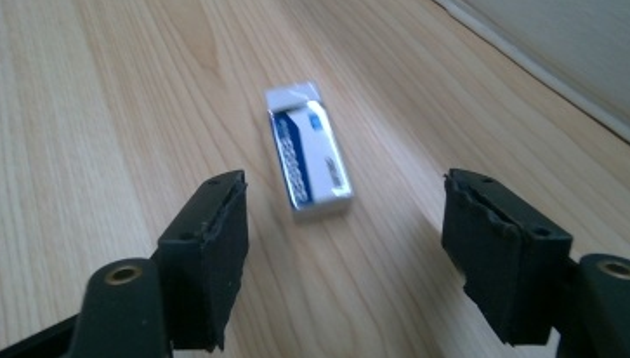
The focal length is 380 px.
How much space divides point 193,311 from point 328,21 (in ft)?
0.41

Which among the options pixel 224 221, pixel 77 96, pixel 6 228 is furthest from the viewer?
pixel 77 96

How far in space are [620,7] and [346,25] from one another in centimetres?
8.8

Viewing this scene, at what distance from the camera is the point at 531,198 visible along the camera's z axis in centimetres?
11.6

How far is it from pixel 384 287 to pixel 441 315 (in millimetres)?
16

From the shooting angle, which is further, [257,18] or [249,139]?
[257,18]

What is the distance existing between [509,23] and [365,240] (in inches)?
3.82

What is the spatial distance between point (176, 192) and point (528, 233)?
9.4 centimetres

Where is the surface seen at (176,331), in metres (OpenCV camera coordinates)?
(-0.025, 0.027, 0.067)

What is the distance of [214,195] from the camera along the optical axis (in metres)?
0.08

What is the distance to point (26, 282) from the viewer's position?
0.337ft

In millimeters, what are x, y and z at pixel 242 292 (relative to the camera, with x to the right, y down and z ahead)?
(-20, 31, 102)

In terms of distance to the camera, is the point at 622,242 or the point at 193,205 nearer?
the point at 193,205

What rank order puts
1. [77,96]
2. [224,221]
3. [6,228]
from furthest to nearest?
[77,96], [6,228], [224,221]

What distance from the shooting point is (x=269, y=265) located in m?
0.11

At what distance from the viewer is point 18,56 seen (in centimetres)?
14.1

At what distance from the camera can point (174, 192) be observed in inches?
4.55

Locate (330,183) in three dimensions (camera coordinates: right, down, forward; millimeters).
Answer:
(4, 1, 106)

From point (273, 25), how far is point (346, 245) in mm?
94

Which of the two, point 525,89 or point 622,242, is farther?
point 525,89

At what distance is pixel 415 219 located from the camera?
11.2cm

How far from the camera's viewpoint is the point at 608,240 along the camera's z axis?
0.361 feet

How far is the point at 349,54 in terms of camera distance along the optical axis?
14.3 centimetres
